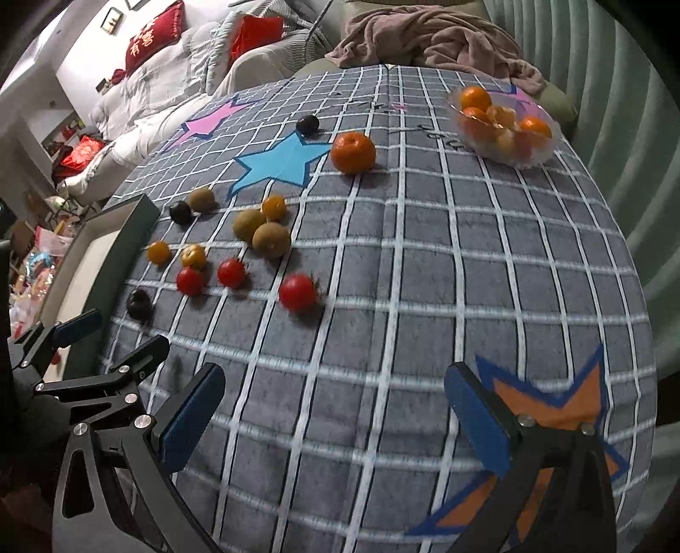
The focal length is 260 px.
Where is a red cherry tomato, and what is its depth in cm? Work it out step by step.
Position in the image: (298, 294)
Opposite edges: (279, 296), (316, 288)
Span in the image = √((316 − 279)² + (296 − 288)²) = 38 px
True span ≈ 2.2 cm
Depth = focal length × true span ÷ span in the image = 260 × 2.2 ÷ 38 = 15.1 cm
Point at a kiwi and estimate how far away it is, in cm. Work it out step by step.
Position in the image: (270, 238)
Opposite edges: (263, 256), (281, 225)
Span in the image = √((281 − 263)² + (256 − 225)²) = 36 px
True span ≈ 2.4 cm
Depth = focal length × true span ÷ span in the image = 260 × 2.4 ÷ 36 = 17.3 cm
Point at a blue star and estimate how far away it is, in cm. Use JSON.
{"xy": [287, 162], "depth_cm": 24.5}
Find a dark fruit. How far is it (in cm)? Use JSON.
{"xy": [138, 304], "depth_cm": 17.0}
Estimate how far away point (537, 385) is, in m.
0.106
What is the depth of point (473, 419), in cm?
7.8
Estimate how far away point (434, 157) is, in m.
0.209
